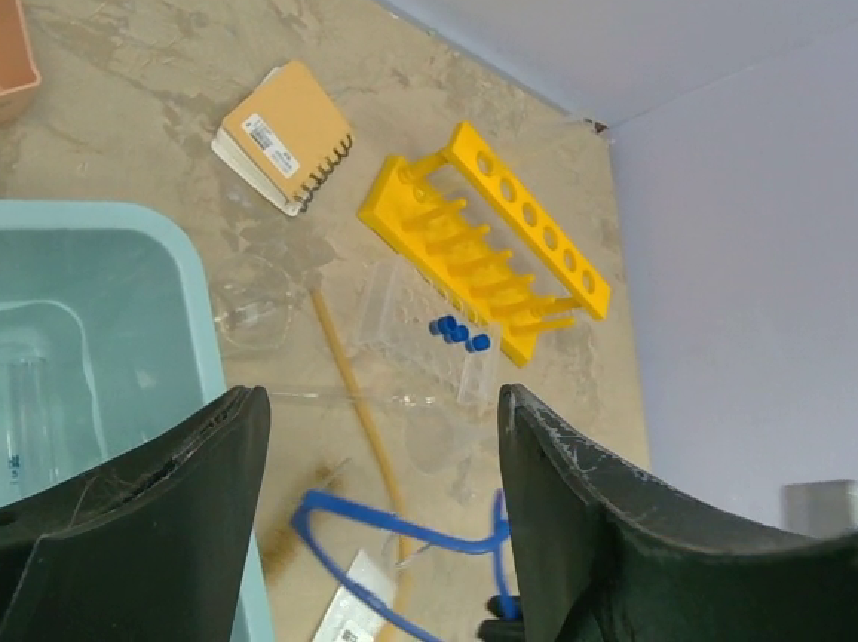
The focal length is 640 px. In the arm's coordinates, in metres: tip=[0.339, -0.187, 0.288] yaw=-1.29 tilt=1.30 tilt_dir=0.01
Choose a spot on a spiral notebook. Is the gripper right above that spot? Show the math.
Spiral notebook: pixel (285, 134)
Where the gripper would land: (37, 472)
Offset right in the image ≈ 0.117 m
Offset up in the image ≈ 0.254 m
Image right, in the arm's axes = (cos(yaw), sin(yaw)) = (cos(-1.29), sin(-1.29)) = (0.277, -0.961)
Image up, in the arm's axes = (-sin(yaw), cos(yaw)) = (0.961, 0.277)
Move = offset right * image right + offset up * image up = 0.117 * (0.277, -0.961) + 0.254 * (0.961, 0.277) = (0.277, -0.042) m
Target = tip + move = (0.339, -0.187) + (0.277, -0.042) = (0.616, -0.229) m
Length of the move = sqrt(0.277^2 + (-0.042)^2) = 0.280 m
Lined up (within 0.02 m)? 0.280 >= 0.02, so no
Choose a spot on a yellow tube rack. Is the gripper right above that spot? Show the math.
Yellow tube rack: pixel (411, 215)
Where the gripper would land: (37, 472)
Offset right in the image ≈ 0.251 m
Offset up in the image ≈ 0.234 m
Image right, in the arm's axes = (cos(yaw), sin(yaw)) = (cos(-1.29), sin(-1.29)) = (0.277, -0.961)
Image up, in the arm's axes = (-sin(yaw), cos(yaw)) = (0.961, 0.277)
Move = offset right * image right + offset up * image up = 0.251 * (0.277, -0.961) + 0.234 * (0.961, 0.277) = (0.294, -0.176) m
Target = tip + move = (0.339, -0.187) + (0.294, -0.176) = (0.633, -0.363) m
Length of the move = sqrt(0.294^2 + (-0.176)^2) = 0.343 m
Lined up (within 0.02 m)? 0.343 >= 0.02, so no
